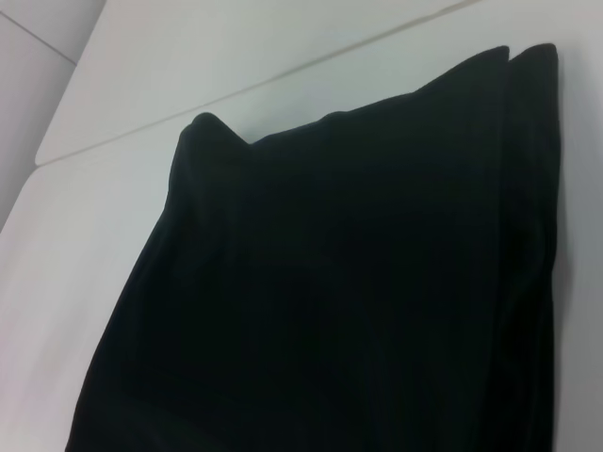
Q1. What's the camera's distance to pixel (x=177, y=131), in centimeters?
A1. 49.7 centimetres

Q2. Estimate the distance between the camera and pixel (x=102, y=19). Report lengths in centimeters.
A2. 81.7 centimetres

Q3. Tell me how far into the scene pixel (x=250, y=76) sits, measured from the camera. Report lengths in centimeters.
A3. 45.6 centimetres

Q4. Is pixel (x=539, y=78) further back in the scene than pixel (x=518, y=294)? Write 1 for yes and 0 for no.
A4. 1

Q5. From the camera, how far is pixel (x=152, y=119), in centimeters?
A5. 54.5 centimetres

Q6. I'd like the distance from the camera to pixel (x=107, y=253). Report lengths in centimeters.
A6. 48.0 centimetres

Q7. Based on this photo, what's the distance between pixel (x=177, y=131) and pixel (x=107, y=253), in centimeters?
A7. 12.0 centimetres

